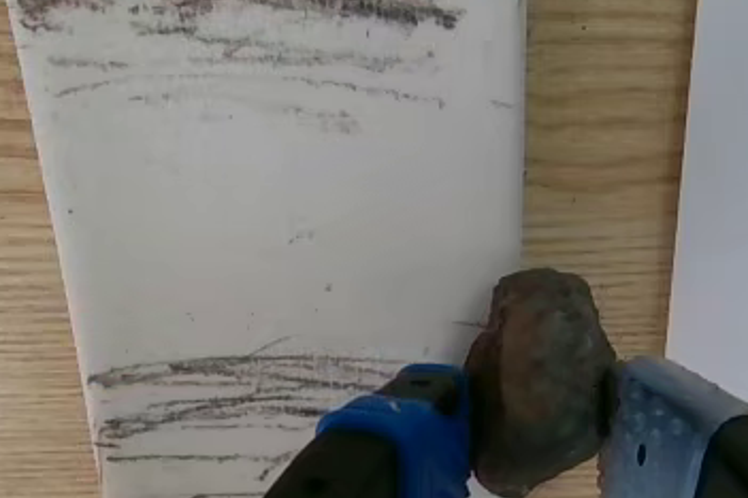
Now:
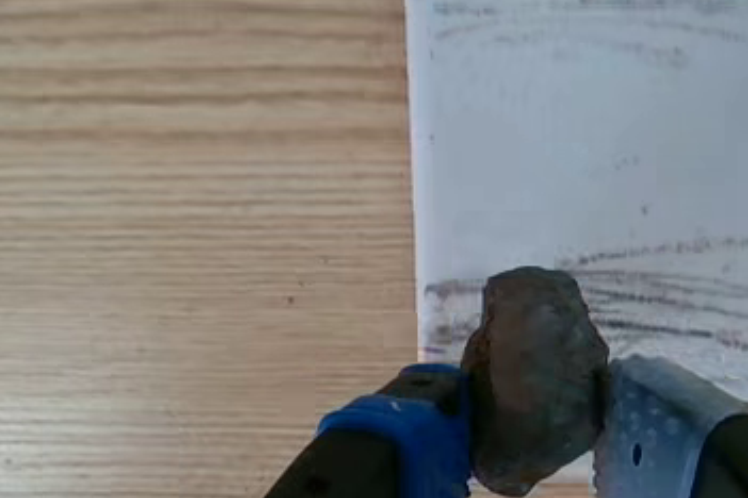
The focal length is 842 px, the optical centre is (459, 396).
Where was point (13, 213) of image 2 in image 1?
out of view
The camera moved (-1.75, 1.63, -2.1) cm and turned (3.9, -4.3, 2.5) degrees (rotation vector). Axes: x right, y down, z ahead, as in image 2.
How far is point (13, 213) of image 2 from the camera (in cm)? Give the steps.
In image 1: out of view, so can't triangulate
Estimated depth ≈ 14.3 cm
